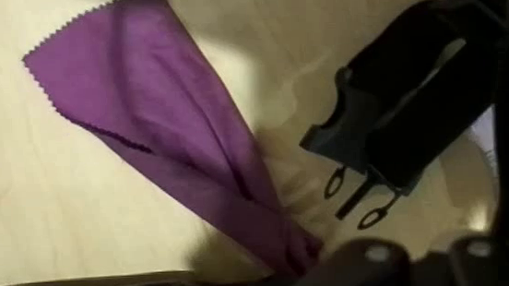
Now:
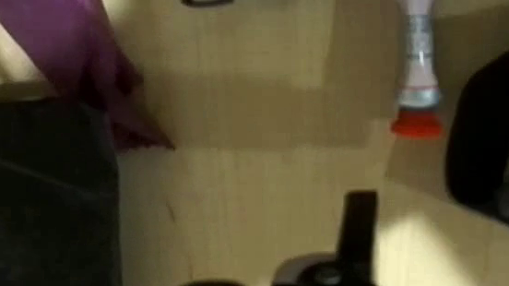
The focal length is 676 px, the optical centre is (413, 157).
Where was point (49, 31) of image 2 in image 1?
[258, 232]
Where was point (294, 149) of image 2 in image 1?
hidden
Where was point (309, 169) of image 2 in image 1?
hidden
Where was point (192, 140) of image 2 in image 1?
hidden
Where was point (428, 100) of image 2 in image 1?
out of view
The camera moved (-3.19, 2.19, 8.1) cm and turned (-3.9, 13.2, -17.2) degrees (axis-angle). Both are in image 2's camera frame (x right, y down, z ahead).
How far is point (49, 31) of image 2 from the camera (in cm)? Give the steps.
Same point in image 1: (258, 232)
Lens distortion: small
With the camera's turn undone = (258, 232) rotated by (3.9, -13.2, 17.2) degrees = (75, 113)
Parallax in y = 113 − 31 = 82 px
Pixels from centre = 113 − 157 = -44 px
Depth = (focal length × move down − pixels from centre × move ahead) ÷ parallax = (676 × 2.19 − (-44) × 8.1) ÷ 82 = (1480.44 − (-356.4)) ÷ 82 = 1836.84 ÷ 82 = 22.4 cm
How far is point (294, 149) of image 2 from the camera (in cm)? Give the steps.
Same point in image 1: hidden, so can't triangulate
Estimated depth ≈ 24.9 cm
